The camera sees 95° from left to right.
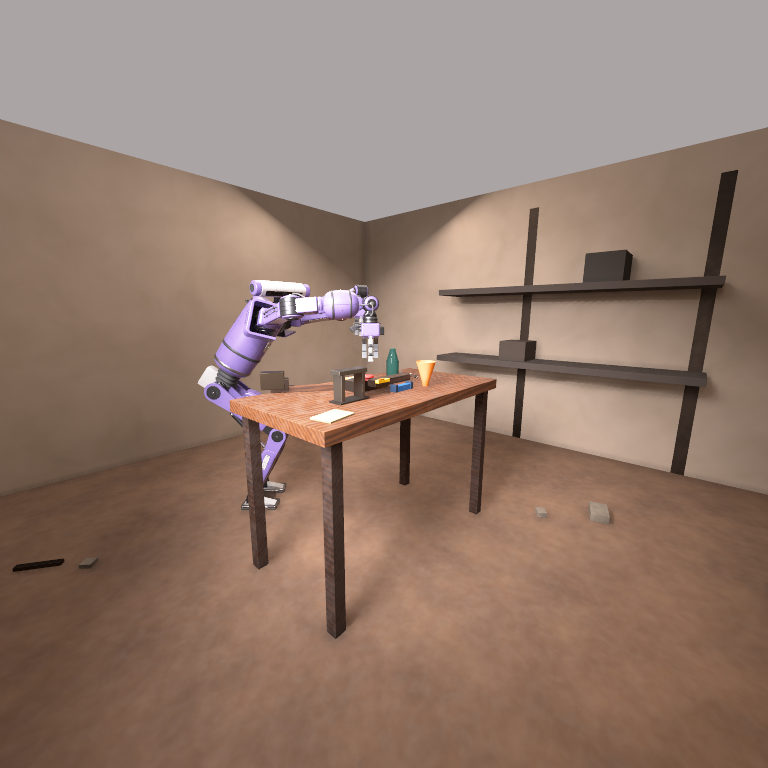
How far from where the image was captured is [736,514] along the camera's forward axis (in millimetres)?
2035

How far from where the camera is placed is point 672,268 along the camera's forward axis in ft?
7.907

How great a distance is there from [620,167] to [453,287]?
152.8 centimetres

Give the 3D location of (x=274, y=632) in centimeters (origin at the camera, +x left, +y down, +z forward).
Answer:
(39.3, 89.2, 126.6)

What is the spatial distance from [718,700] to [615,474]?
1664mm

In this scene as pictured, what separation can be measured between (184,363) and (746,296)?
3.971 meters

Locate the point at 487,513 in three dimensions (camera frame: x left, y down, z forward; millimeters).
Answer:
(-597, 747, 2034)

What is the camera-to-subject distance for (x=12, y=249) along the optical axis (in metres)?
2.096

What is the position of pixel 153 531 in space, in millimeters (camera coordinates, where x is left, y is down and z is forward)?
(1210, 774, 1852)

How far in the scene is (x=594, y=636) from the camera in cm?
125.6

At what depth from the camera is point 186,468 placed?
8.565ft

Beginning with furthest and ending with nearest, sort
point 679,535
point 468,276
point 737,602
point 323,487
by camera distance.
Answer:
point 468,276, point 679,535, point 737,602, point 323,487

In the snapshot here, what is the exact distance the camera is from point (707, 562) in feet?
5.369

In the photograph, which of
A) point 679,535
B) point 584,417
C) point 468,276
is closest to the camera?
point 679,535

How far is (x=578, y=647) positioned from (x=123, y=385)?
306.5 centimetres

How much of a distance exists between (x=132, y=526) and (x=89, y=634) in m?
0.719

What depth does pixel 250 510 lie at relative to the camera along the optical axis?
154.6 cm

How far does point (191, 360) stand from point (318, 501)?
1.689 m

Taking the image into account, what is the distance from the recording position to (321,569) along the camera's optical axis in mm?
1581

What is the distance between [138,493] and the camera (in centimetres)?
224.4

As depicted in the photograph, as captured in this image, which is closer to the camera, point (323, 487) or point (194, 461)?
point (323, 487)

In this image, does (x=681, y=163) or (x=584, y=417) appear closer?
(x=681, y=163)

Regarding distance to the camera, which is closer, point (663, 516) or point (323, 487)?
point (323, 487)
